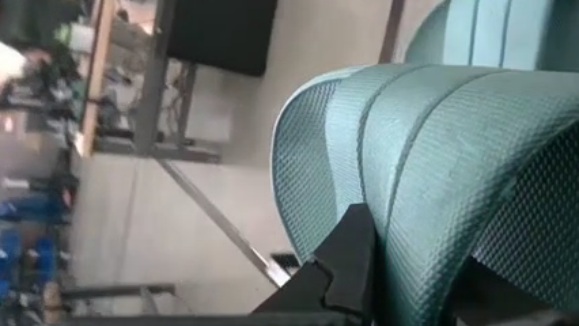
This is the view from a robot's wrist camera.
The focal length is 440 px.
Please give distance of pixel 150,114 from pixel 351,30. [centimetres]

147.4

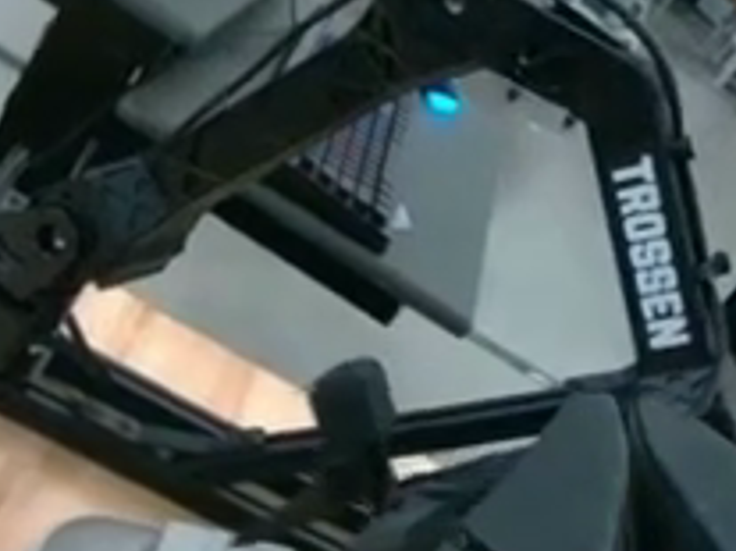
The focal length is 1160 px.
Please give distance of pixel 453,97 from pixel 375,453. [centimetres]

92.7

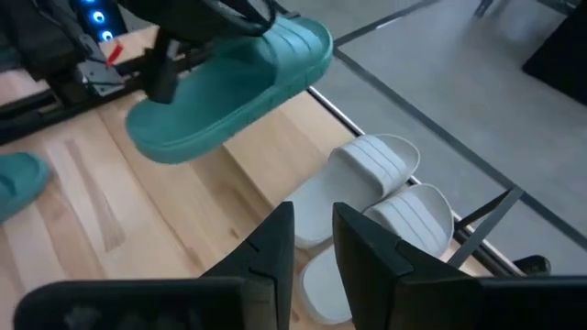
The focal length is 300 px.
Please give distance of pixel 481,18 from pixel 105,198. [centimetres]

320.0

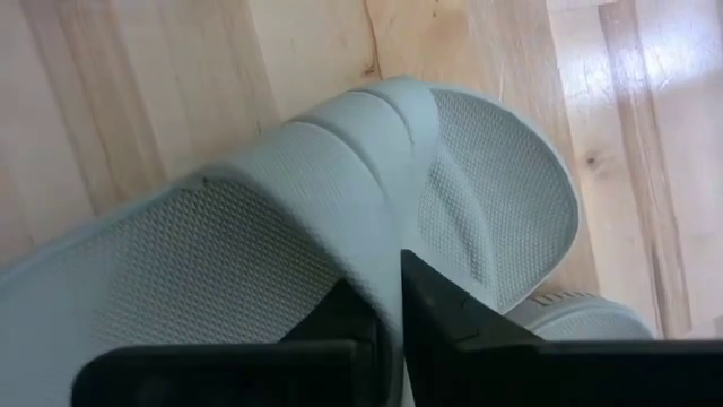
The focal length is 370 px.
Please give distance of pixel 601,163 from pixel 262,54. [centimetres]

16.8

